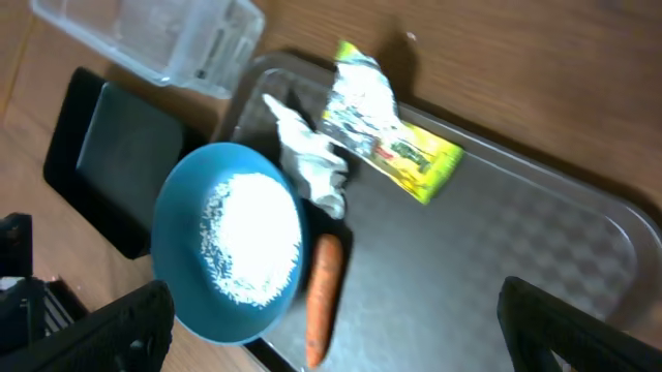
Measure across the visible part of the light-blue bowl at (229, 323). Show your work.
Real size ≈ 19.9 cm
Opposite edges: (214, 342), (242, 146)
Size in the image = sqrt((242 - 214)^2 + (342 - 146)^2) = 198 px
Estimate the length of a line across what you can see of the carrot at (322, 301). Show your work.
Real size ≈ 2.4 cm
Opposite edges: (308, 299), (333, 303)
Size in the image = sqrt((333 - 308)^2 + (303 - 299)^2) = 25 px
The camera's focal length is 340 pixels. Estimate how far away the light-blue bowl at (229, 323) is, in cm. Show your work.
Distance from the camera = focal length * real size / size in the image = 340 * 19.9 / 198 = 34.2 cm
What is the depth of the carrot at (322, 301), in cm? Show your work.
Distance from the camera = focal length * real size / size in the image = 340 * 2.4 / 25 = 32.6 cm
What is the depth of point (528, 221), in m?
0.26
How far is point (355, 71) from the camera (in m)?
0.28
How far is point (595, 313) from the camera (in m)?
0.24
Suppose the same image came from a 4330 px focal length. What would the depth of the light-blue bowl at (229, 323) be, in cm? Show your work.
Distance from the camera = focal length * real size / size in the image = 4330 * 19.9 / 198 = 435.2 cm
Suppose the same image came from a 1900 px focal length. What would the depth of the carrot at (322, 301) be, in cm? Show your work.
Distance from the camera = focal length * real size / size in the image = 1900 * 2.4 / 25 = 182.4 cm
